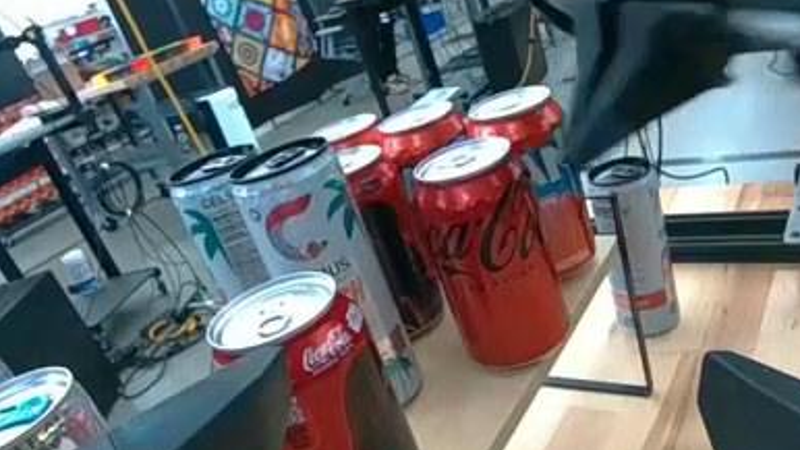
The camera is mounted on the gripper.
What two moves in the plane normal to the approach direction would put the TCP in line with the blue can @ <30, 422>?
left by 5.7 inches, down by 2.8 inches
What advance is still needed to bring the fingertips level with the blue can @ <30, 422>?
3.7 inches
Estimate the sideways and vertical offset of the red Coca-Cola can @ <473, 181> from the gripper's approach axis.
right by 0.3 inches, down by 1.0 inches
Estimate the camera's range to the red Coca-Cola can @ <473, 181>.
13.7 inches
